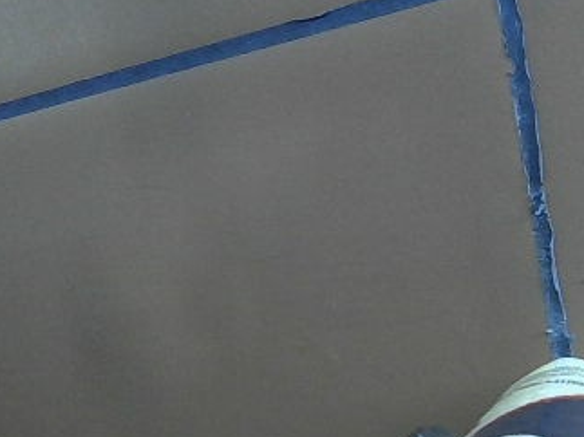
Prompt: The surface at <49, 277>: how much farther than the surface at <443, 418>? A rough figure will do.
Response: 102 mm

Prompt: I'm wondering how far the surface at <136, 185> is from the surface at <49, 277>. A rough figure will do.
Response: 82 mm

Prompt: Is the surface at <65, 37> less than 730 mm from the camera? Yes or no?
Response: Yes

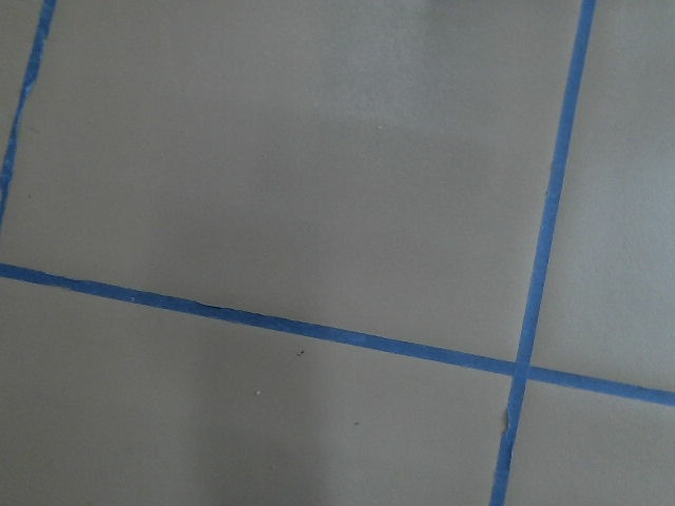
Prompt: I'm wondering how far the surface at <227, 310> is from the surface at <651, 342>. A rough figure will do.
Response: 309 mm

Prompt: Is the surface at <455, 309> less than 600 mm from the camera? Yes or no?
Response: Yes

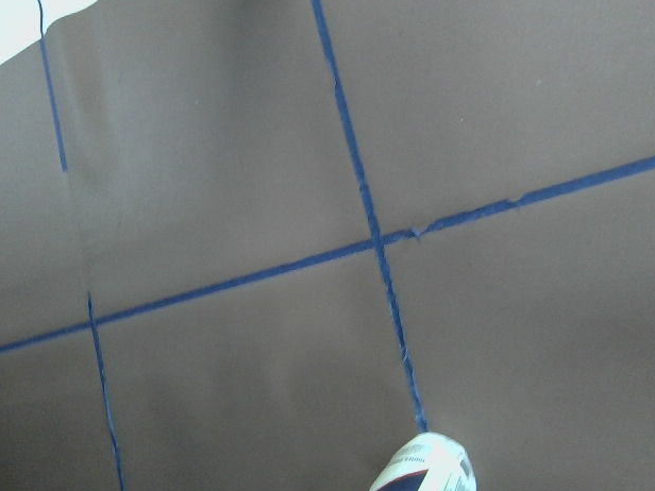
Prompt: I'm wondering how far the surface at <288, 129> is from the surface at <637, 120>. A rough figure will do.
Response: 318 mm

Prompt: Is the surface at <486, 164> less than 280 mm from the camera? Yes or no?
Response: No

